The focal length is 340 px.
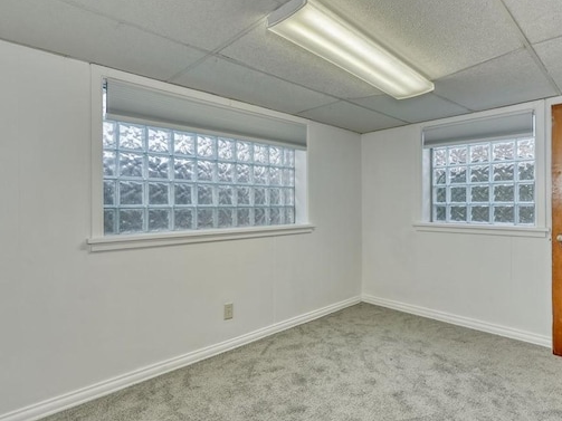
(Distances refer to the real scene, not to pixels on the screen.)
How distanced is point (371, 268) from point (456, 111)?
79.4 inches

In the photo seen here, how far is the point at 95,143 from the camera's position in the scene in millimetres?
2164

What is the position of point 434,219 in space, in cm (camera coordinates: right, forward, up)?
(170, 376, -10)

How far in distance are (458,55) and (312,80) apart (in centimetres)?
94

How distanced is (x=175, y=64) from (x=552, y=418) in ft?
10.1

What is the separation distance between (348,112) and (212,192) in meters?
1.53

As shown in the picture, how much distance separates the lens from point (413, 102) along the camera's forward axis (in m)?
2.94

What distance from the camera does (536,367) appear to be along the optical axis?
2.53 m

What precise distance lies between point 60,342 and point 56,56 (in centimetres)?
174

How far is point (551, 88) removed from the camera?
2650 millimetres

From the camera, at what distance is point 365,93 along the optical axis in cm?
270

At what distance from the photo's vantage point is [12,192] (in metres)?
1.88

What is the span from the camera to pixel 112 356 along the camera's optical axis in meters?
2.24

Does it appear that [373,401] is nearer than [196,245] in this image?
Yes

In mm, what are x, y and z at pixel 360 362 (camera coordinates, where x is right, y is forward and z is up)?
(607, 2604, -1162)

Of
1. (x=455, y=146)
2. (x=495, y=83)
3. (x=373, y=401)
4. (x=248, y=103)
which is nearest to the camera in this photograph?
(x=373, y=401)

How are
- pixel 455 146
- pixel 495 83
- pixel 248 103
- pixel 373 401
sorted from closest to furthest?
pixel 373 401
pixel 495 83
pixel 248 103
pixel 455 146

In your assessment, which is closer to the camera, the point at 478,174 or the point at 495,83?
the point at 495,83

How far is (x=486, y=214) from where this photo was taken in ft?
11.1

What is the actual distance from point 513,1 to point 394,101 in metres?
1.41

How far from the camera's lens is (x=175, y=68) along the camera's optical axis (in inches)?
87.7

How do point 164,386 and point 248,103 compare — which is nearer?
point 164,386

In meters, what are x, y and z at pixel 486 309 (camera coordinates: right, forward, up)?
(1.99, 3.30, -0.96)
